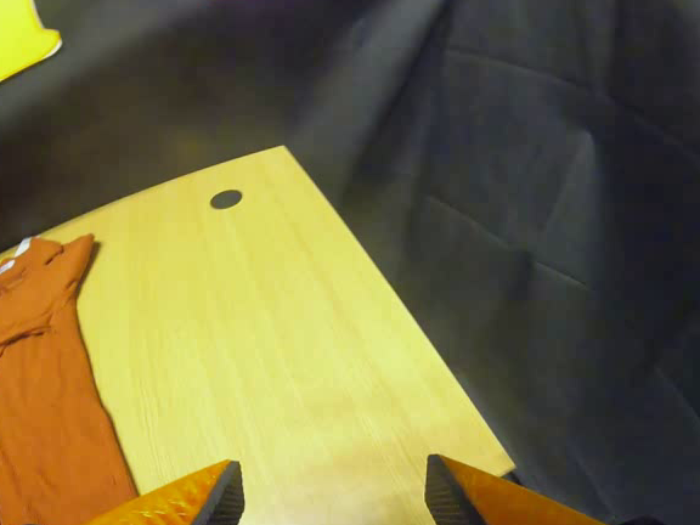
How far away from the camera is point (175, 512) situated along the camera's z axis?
86 mm

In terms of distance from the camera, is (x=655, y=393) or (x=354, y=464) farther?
(x=655, y=393)

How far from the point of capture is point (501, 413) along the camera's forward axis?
2.925 ft

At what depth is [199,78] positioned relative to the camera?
572mm

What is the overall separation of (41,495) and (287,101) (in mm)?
786

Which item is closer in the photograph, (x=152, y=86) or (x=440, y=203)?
(x=152, y=86)

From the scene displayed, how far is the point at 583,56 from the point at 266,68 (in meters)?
0.545

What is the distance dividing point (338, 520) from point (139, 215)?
642 mm

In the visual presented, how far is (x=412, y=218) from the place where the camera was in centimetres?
99.4

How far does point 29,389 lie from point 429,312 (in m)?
0.941

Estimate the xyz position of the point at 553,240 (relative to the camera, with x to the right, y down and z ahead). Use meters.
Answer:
(0.377, -0.055, 0.658)

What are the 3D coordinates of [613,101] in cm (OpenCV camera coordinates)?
(41.3, -30.0, 46.7)

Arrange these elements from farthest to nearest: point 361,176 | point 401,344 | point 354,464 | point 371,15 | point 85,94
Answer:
point 361,176 > point 371,15 > point 85,94 > point 401,344 > point 354,464

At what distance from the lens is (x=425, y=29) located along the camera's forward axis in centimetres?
65.8

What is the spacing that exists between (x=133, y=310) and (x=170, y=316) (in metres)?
0.068

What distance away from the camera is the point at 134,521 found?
0.247 feet

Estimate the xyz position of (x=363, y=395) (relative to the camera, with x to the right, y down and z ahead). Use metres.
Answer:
(0.014, 0.143, 0.353)

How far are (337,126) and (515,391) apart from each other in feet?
2.580

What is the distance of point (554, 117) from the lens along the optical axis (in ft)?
1.885

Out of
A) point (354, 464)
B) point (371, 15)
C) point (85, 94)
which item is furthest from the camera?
point (371, 15)

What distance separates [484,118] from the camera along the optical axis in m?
0.702

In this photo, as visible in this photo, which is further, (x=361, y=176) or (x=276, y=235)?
(x=361, y=176)

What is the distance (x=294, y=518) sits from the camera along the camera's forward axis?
0.855 ft
